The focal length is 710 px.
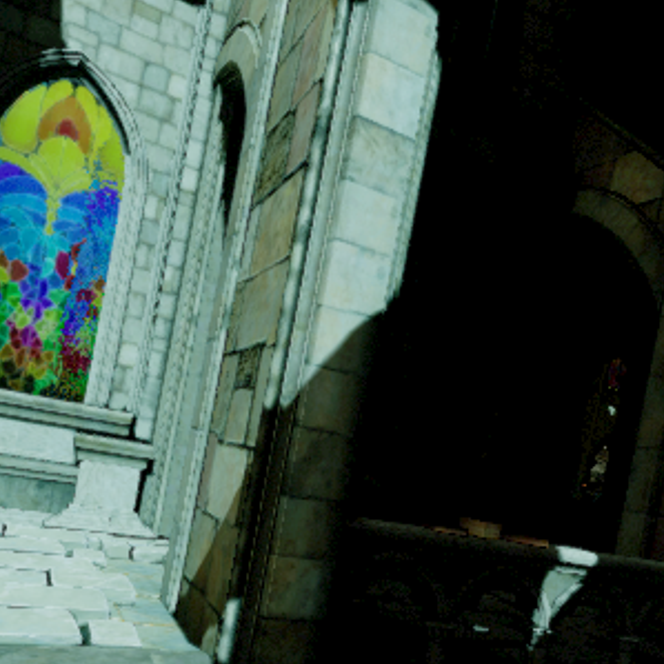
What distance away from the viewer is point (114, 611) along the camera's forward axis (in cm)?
598

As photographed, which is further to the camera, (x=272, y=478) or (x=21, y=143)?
(x=21, y=143)

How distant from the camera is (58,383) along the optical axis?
697 inches

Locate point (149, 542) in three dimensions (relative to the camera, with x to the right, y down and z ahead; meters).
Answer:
(-2.36, 2.78, 9.18)

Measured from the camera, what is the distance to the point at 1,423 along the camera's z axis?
953cm

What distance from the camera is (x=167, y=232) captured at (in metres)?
10.6

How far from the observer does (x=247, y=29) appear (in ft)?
30.5

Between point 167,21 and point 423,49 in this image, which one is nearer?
point 423,49

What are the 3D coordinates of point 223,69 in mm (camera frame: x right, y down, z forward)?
(-1361, -3298, 10483)

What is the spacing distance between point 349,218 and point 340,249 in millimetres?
219

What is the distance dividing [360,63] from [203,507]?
3.71m

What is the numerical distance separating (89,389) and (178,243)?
239cm

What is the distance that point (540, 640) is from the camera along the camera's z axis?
555 centimetres

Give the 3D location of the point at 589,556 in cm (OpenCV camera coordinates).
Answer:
(222, 193, 570)

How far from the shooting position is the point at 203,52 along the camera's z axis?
11.0m

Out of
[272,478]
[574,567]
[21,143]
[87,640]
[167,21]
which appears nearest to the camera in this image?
[272,478]

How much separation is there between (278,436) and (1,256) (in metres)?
14.7

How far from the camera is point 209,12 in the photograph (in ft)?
36.4

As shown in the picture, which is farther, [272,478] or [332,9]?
[332,9]

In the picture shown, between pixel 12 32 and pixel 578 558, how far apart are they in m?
9.42

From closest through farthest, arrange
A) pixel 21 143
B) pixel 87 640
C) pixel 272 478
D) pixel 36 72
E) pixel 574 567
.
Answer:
pixel 272 478, pixel 87 640, pixel 574 567, pixel 36 72, pixel 21 143

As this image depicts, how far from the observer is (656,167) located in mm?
10596

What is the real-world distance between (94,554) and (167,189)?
523cm
